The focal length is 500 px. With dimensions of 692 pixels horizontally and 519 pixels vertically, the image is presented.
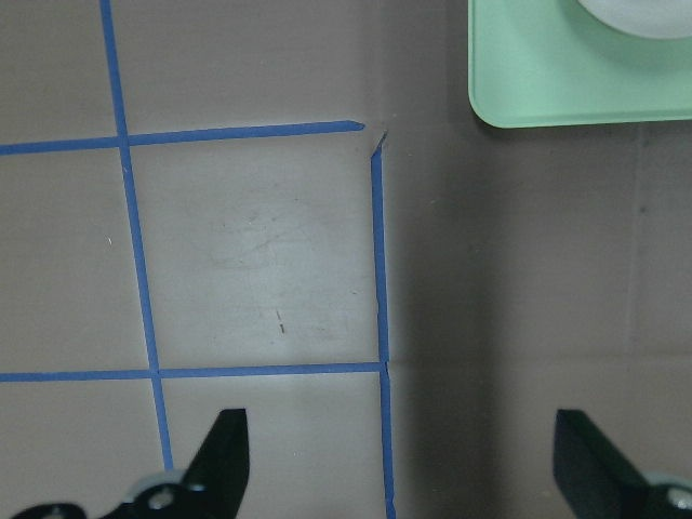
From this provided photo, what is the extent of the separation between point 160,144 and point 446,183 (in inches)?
10.81

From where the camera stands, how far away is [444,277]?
0.489 m

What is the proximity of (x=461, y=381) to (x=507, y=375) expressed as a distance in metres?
0.047

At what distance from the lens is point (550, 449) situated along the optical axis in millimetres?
518

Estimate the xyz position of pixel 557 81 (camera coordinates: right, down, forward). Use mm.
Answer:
(184, -158, 446)

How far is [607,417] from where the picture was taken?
0.508 meters

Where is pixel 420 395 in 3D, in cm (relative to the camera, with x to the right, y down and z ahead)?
(7.1, 14.0, 51.4)

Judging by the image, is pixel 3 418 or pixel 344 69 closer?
pixel 344 69

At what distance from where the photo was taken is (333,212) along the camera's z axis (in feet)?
1.582

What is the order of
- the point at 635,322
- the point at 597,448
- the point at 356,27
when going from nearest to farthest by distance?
the point at 597,448
the point at 356,27
the point at 635,322

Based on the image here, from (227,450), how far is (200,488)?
0.051 ft

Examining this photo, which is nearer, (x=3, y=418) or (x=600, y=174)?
(x=600, y=174)

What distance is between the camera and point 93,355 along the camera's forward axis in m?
0.525

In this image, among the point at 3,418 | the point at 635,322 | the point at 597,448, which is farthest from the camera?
the point at 3,418

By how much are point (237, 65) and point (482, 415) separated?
1.377 feet

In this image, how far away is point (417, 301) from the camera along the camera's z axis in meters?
0.495

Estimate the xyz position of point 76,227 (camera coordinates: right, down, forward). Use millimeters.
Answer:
(-274, -31, 499)

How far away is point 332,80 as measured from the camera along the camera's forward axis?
459mm

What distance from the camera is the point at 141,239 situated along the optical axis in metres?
0.497

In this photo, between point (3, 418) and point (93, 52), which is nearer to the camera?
point (93, 52)

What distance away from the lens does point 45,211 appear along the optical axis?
0.497 meters

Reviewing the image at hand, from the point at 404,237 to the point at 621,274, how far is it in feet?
0.689

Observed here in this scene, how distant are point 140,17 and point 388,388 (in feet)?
1.403
